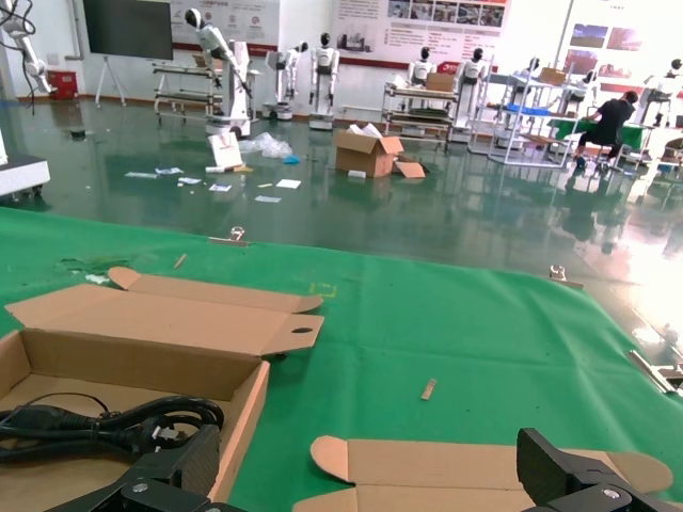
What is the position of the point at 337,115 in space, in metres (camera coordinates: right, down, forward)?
(-0.083, -1.973, 5.755)

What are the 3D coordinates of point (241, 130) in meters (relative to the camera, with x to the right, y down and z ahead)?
(-1.279, -1.608, 5.230)

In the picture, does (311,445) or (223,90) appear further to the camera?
(223,90)

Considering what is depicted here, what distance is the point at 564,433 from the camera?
0.404m

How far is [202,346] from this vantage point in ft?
1.302

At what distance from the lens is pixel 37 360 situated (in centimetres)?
40.3

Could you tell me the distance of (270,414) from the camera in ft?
1.297

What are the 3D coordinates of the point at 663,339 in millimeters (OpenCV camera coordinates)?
(1545, 391, 1998)

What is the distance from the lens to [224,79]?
5.001m

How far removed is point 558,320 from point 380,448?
365 millimetres

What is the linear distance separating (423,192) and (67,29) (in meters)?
5.188

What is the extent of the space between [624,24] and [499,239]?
355.6 cm

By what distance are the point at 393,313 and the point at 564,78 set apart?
5046 millimetres

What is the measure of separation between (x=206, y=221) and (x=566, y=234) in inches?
108.66

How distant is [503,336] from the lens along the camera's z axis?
55.2cm

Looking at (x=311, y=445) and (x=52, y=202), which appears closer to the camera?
(x=311, y=445)

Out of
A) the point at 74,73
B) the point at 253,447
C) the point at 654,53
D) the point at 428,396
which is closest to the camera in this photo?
the point at 253,447

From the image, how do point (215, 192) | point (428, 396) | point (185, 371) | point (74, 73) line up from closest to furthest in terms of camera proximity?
point (185, 371)
point (428, 396)
point (215, 192)
point (74, 73)

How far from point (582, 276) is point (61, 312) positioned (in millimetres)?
2847

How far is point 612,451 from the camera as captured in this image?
38.6 centimetres

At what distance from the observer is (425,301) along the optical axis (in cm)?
62.1

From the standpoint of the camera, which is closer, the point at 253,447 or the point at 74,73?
the point at 253,447

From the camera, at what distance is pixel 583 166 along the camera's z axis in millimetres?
5012
